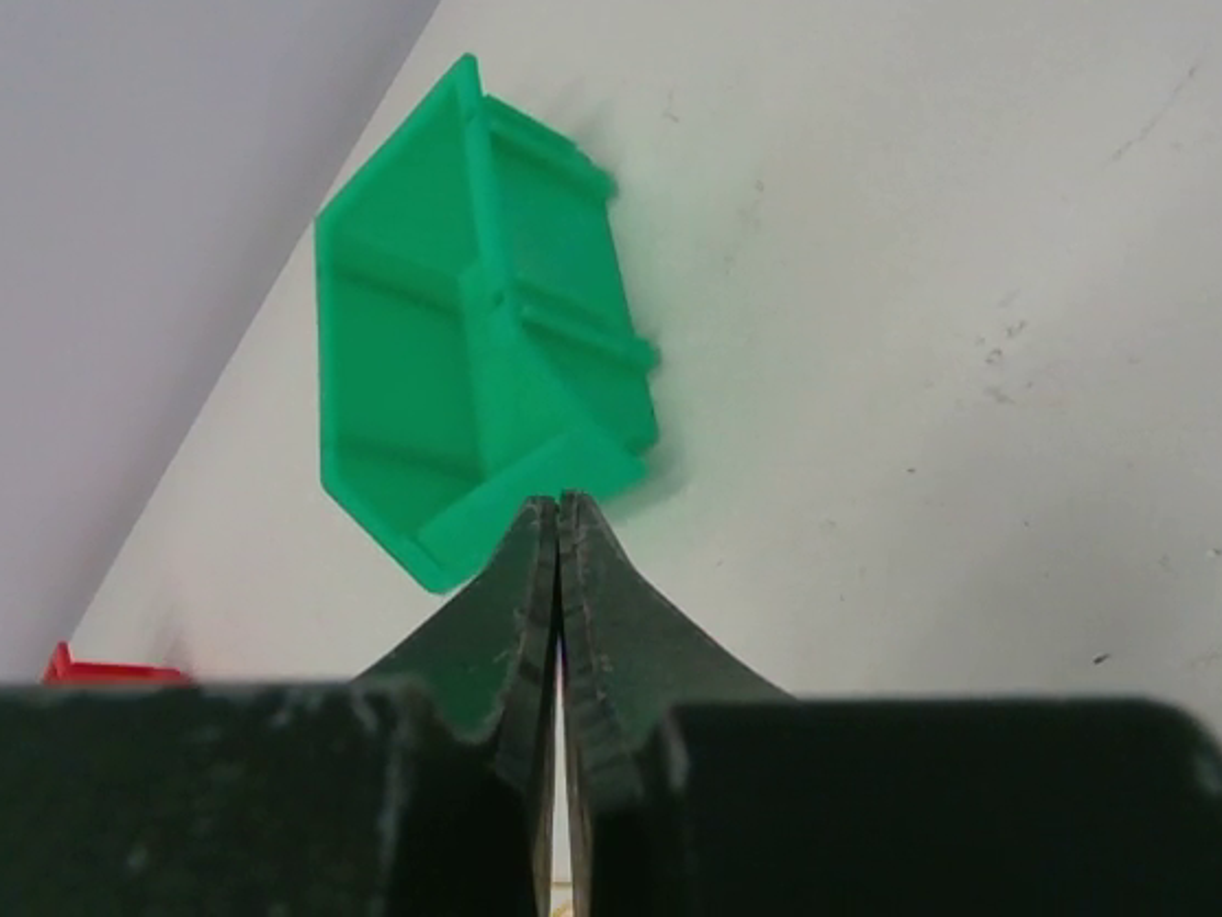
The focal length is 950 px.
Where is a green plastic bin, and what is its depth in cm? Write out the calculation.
Location: (466, 422)
Edge pixels: (335, 502), (607, 206)
Apparent size = sqrt((607 - 335)**2 + (502 - 206)**2) = 402 px
Real size ~ 17.0 cm
Distance from the camera = focal length * real size / apparent size = 950 * 17.0 / 402 = 40.2 cm
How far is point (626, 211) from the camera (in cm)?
41.1
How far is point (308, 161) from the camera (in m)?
0.644
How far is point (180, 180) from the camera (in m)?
0.623
